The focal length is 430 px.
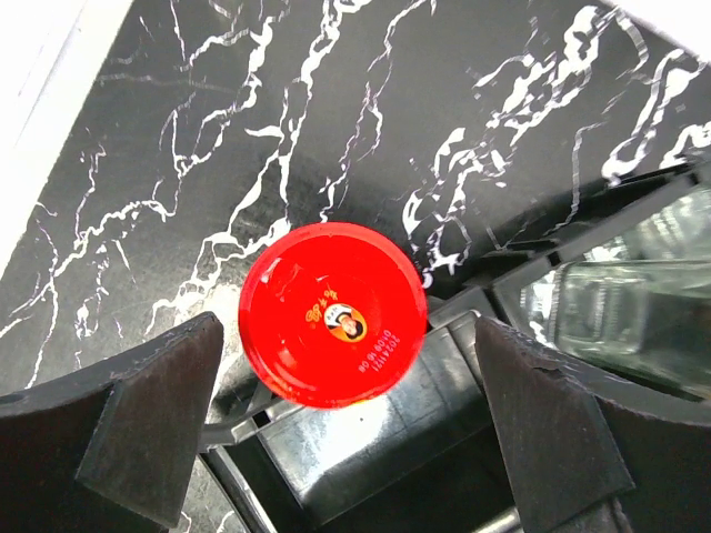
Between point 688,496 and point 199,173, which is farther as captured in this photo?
point 199,173

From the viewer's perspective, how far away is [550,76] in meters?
0.29

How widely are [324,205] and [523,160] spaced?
0.456 ft

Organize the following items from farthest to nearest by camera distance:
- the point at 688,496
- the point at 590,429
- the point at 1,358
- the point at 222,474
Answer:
the point at 1,358, the point at 222,474, the point at 590,429, the point at 688,496

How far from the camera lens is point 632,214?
21.7 centimetres

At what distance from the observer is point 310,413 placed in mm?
283

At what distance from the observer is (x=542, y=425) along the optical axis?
0.323 feet

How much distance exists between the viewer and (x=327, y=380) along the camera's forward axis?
0.15 metres

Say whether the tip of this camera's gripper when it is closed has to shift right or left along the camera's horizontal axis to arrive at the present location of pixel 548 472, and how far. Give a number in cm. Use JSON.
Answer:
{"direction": "right", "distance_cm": 4.5}

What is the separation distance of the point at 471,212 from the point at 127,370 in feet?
0.80

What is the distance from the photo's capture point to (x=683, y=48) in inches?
11.95

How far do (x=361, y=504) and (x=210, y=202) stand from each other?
0.727 feet

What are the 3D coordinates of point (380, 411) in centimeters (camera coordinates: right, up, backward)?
(1.6, -9.4, -28.8)

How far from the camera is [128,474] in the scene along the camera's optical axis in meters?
0.09

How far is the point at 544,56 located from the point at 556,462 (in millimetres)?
288

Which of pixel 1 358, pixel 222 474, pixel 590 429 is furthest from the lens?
pixel 1 358

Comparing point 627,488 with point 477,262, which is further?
point 477,262

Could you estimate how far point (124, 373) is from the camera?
89 mm

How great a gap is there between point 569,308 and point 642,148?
0.14 metres

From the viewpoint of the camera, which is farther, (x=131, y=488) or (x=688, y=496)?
(x=131, y=488)

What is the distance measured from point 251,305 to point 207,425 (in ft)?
0.37

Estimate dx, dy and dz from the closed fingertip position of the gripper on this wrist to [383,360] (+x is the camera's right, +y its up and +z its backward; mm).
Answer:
(12, -13, -7)

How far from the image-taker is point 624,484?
0.07 m

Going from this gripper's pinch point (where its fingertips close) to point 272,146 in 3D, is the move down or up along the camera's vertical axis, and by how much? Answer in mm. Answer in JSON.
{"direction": "up", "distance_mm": 99}

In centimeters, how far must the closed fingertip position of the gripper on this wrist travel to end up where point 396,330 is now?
1.8

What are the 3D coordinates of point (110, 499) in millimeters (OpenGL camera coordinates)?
(-46, -43, -81)

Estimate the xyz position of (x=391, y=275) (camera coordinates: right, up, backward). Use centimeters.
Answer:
(1.2, -0.2, -15.4)
